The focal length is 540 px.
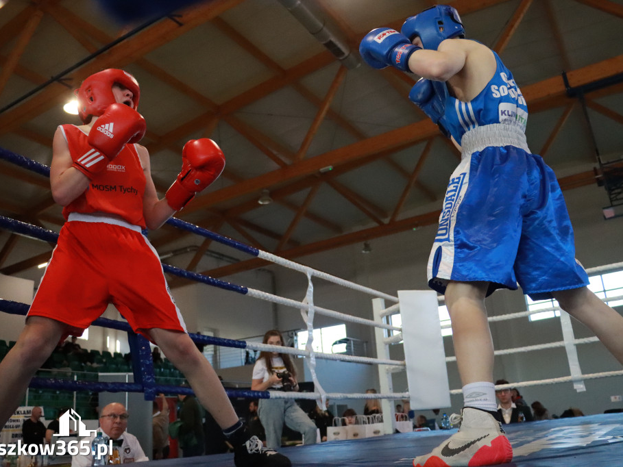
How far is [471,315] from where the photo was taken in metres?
1.20

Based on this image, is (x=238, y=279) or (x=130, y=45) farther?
(x=238, y=279)

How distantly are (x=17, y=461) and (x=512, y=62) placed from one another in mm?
7667

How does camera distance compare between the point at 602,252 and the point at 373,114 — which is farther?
the point at 602,252

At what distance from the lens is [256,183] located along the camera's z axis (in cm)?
852

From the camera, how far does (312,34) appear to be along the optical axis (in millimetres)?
6164

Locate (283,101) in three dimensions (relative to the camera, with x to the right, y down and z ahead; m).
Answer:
(-0.43, -2.02, 8.28)

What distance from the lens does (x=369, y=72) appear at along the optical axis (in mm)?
7712

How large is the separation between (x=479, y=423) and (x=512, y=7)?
22.9ft

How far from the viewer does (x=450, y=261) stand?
122 centimetres

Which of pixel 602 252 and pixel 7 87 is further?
pixel 602 252

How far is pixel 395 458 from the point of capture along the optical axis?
1317mm

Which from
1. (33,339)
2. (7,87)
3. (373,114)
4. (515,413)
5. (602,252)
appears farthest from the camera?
(602,252)

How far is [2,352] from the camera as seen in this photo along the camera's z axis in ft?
27.3

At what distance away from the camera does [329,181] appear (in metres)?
10.3

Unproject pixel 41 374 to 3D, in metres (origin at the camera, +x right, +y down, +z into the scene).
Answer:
(-2.87, 1.51, 5.80)

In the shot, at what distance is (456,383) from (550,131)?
17.2 ft

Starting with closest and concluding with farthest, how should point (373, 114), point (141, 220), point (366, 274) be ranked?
point (141, 220)
point (373, 114)
point (366, 274)

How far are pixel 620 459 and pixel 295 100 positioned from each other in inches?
307

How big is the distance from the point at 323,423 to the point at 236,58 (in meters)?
4.72

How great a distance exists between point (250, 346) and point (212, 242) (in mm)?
10492

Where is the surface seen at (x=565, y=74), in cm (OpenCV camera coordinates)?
(301, -188, 644)

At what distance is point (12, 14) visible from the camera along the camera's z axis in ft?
19.9
